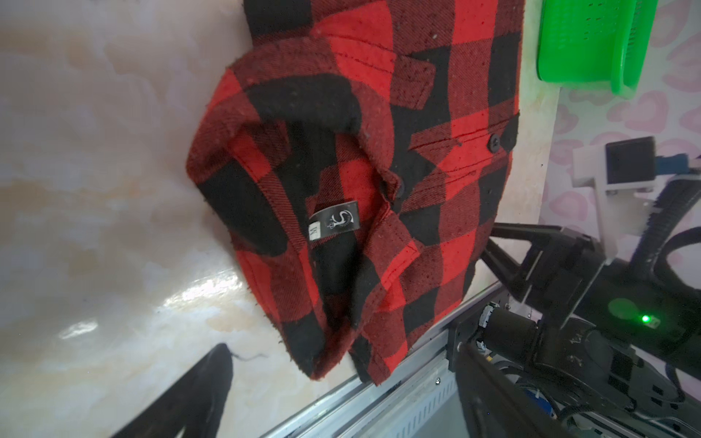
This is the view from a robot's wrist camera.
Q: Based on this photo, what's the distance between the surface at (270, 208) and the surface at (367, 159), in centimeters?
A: 6.4
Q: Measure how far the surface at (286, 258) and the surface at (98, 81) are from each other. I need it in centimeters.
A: 10.2
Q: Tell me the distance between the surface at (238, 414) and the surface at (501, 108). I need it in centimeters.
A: 26.0
